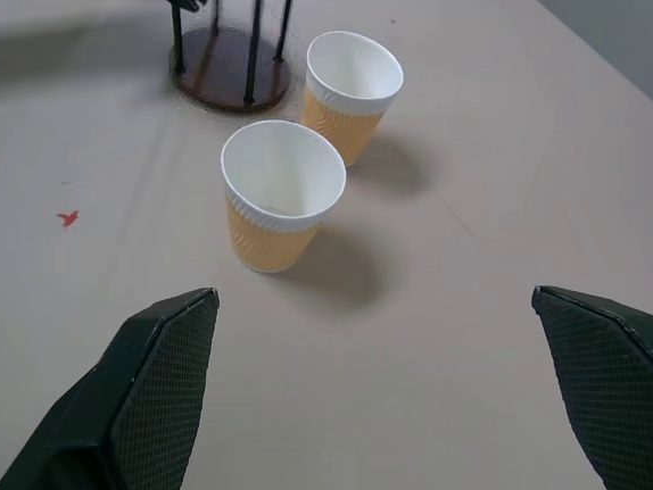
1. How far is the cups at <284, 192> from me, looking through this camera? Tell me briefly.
Roughly 33.1 centimetres from the viewpoint.
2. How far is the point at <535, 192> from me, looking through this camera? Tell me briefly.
Roughly 43.9 centimetres from the viewpoint.
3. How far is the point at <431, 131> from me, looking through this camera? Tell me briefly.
Roughly 44.4 centimetres from the viewpoint.
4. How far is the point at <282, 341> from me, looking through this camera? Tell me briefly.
Roughly 29.3 centimetres from the viewpoint.
